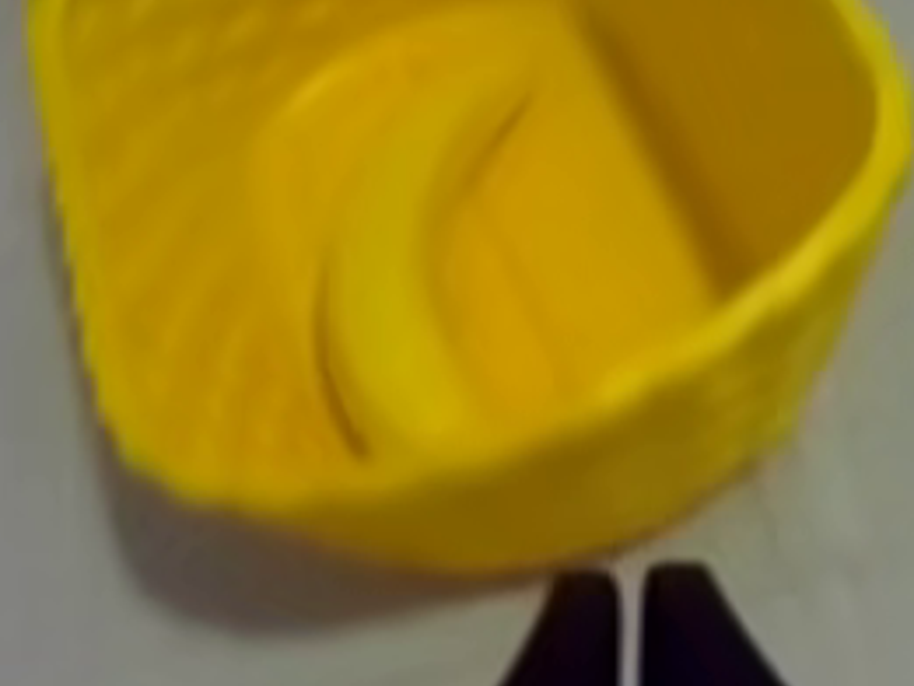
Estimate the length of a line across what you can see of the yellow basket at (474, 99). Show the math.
Real size ≈ 18.9 cm
Edges: (69, 255), (891, 49)
Size in pixels = √((891 - 69)² + (255 - 49)²) = 847 px
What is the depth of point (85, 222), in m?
0.297
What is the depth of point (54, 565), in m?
0.385
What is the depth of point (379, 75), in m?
0.450
